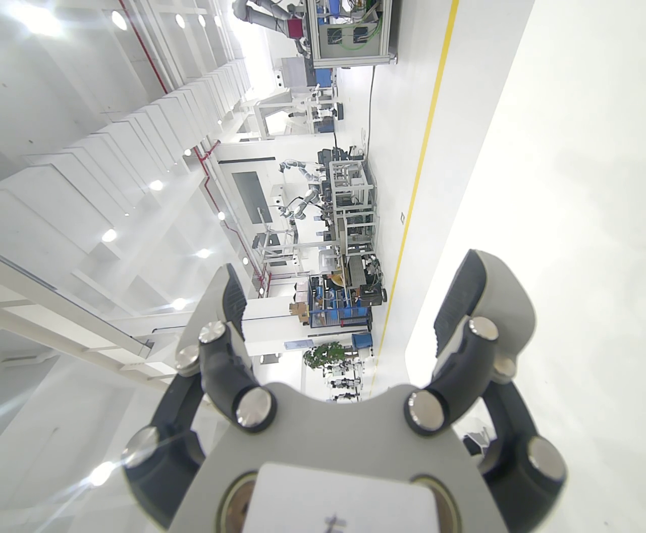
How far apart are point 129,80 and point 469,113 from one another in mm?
7542

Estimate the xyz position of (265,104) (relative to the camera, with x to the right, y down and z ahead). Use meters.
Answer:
(-2.881, -5.420, 8.403)

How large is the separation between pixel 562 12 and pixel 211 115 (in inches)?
325.80

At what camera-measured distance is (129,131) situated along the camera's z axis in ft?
14.127

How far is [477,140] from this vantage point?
1332 mm

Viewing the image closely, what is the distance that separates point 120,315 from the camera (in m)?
6.000

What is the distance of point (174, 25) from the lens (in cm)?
615.6

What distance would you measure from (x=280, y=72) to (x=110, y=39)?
482.3 cm

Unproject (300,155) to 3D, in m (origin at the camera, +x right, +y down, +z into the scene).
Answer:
(-1.626, -3.622, 8.678)

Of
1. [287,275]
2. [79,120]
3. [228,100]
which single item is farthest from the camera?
[287,275]

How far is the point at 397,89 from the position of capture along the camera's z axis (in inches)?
101.19

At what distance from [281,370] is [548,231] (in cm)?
1051.3

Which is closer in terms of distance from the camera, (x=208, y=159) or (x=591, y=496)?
(x=591, y=496)

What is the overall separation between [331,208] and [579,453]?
14.730ft

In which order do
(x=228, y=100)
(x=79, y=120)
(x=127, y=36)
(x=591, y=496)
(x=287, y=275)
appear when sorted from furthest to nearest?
(x=287, y=275) → (x=228, y=100) → (x=127, y=36) → (x=79, y=120) → (x=591, y=496)

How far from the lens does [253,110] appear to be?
28.630 ft

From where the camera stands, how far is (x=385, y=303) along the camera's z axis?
4.209 metres

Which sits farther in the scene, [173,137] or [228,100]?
[228,100]

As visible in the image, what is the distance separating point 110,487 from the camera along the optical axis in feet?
17.581

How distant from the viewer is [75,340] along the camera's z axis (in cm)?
530.4

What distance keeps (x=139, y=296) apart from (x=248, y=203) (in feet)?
15.578

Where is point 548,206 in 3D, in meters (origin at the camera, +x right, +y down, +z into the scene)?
(0.211, -0.044, 0.229)
